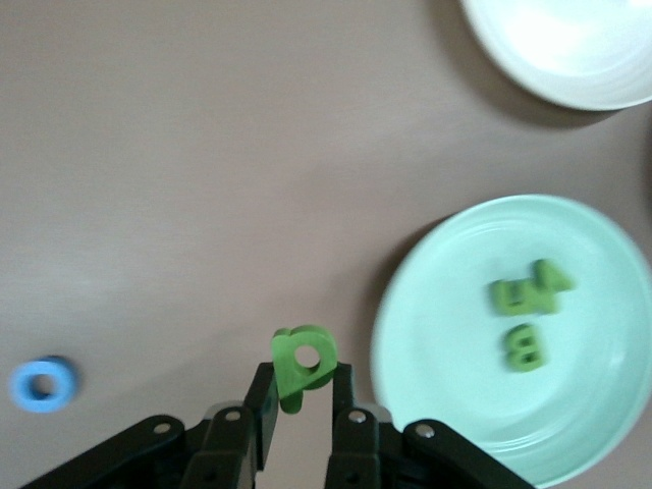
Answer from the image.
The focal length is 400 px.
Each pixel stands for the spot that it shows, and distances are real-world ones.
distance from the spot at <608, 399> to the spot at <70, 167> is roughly 0.40 m
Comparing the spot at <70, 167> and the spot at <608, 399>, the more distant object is the spot at <608, 399>.
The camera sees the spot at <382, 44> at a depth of 0.26 m.
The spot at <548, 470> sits 0.27 m from the camera.
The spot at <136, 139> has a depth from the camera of 0.24 m.
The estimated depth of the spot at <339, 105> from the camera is 0.25 m.
